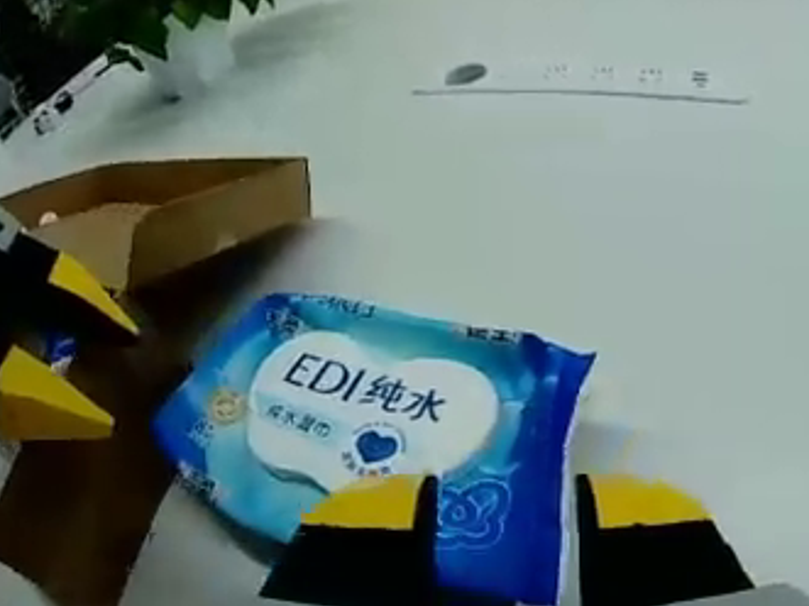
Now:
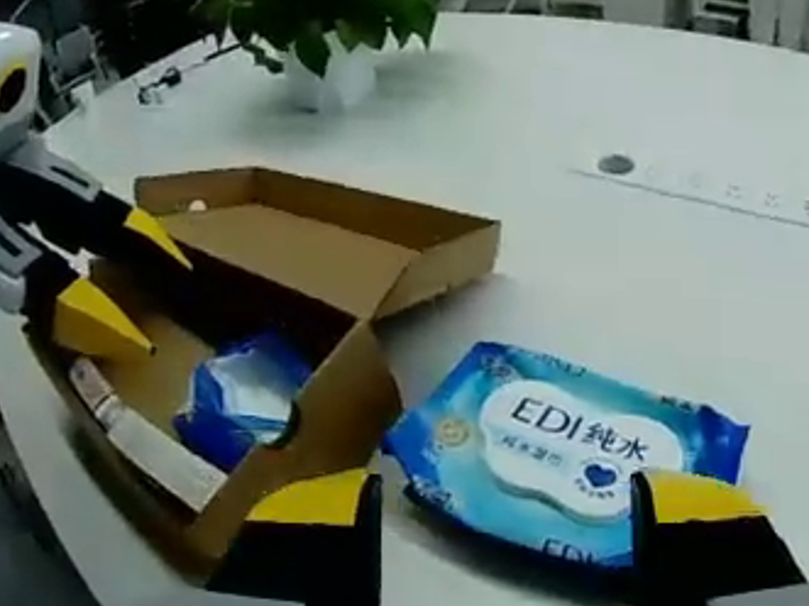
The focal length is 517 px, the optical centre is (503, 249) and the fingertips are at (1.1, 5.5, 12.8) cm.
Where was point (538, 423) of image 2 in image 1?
[312, 385]
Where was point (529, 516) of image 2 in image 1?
[290, 504]
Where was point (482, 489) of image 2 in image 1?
[250, 475]
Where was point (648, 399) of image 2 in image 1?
[449, 334]
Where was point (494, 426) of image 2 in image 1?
[264, 394]
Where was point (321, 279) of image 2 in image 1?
[107, 260]
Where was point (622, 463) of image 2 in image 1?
[406, 426]
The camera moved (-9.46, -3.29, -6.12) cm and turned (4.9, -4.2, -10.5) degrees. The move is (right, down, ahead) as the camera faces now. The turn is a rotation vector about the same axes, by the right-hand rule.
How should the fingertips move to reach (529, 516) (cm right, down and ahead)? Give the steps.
Same point in image 1: (290, 504)
Lens distortion: too large to triangulate
Depth by eye ≈ 21.9 cm
Right of the camera ≈ 1.2 cm
Down from the camera ≈ 12.6 cm
From the fingertips = (right, down, depth) − fingertips = (1.2, 12.6, 21.9) − (1.1, 5.5, 12.8) = (0.1, 7.1, 9.1) cm
Would the fingertips close on that exact spot? no
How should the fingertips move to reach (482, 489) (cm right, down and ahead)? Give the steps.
Same point in image 1: (250, 475)
Lens distortion: too large to triangulate
Depth by eye ≈ 23.3 cm
Right of the camera ≈ -1.0 cm
Down from the camera ≈ 11.8 cm
From the fingertips = (right, down, depth) − fingertips = (-1.0, 11.8, 23.3) − (1.1, 5.5, 12.8) = (-2.1, 6.3, 10.5) cm
Would the fingertips close on that exact spot? no
